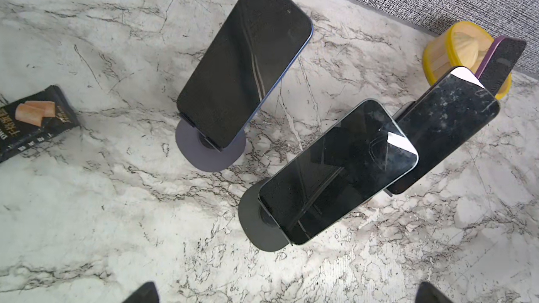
Wrist-cam up/down from the gripper's centerline toward the blue-edged phone @ (265,32) ... Up
measured fingertip distance to the dark grey stand @ (265,235) ... 9 inches
measured fingertip distance to the black snack packet ... 12 inches
the blue-edged phone @ (265,32) left or right of hand ... Left
